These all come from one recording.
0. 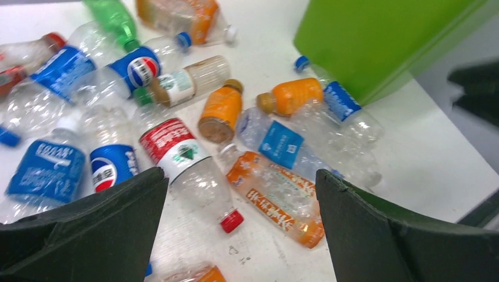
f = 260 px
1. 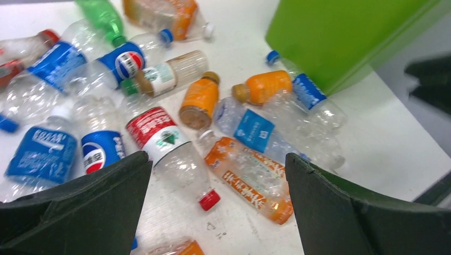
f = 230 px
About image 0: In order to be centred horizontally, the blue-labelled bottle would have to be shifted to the right.
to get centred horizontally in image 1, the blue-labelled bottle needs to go right.
